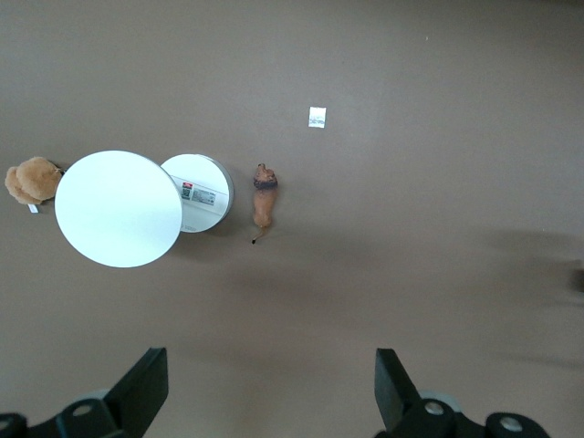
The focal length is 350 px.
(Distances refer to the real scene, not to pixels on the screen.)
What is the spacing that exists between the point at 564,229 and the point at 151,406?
652mm

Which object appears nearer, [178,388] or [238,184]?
[238,184]

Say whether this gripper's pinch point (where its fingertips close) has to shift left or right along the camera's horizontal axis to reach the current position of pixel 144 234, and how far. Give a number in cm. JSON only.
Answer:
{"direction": "left", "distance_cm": 13.8}

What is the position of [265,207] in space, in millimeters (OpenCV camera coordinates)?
(-42, -22, 513)

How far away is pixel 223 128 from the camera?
21.25 inches

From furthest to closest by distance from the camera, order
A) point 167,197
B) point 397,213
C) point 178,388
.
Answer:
point 178,388 → point 397,213 → point 167,197

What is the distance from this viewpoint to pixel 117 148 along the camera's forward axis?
0.547 m

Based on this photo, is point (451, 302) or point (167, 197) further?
point (451, 302)

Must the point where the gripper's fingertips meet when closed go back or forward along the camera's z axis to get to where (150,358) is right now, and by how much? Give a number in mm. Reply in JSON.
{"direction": "back", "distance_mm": 27}

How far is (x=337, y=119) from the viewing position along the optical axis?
21.11 inches

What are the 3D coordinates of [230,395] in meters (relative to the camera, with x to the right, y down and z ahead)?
(-0.114, 0.304, 0.620)

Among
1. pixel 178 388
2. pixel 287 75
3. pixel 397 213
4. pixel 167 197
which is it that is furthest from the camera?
pixel 178 388

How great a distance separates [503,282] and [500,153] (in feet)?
0.689

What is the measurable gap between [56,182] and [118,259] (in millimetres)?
277

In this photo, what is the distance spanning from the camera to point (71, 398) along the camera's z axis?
62.5 centimetres

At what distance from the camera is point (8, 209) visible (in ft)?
1.856

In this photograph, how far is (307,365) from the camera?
608mm

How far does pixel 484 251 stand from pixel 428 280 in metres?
0.102

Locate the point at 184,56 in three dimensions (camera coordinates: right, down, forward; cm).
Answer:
(-16.4, -24.8, 52.2)

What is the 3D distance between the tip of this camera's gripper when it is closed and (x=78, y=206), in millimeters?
269

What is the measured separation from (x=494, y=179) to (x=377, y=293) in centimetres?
25.7

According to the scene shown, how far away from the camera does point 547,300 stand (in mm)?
584

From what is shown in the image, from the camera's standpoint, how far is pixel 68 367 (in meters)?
0.614

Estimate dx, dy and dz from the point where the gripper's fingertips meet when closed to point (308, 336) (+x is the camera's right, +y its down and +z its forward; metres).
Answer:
(0.034, 0.130, 0.434)

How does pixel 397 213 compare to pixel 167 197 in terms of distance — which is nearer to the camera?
pixel 167 197

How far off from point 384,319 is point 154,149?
18.22 inches

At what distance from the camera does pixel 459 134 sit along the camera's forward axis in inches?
21.20
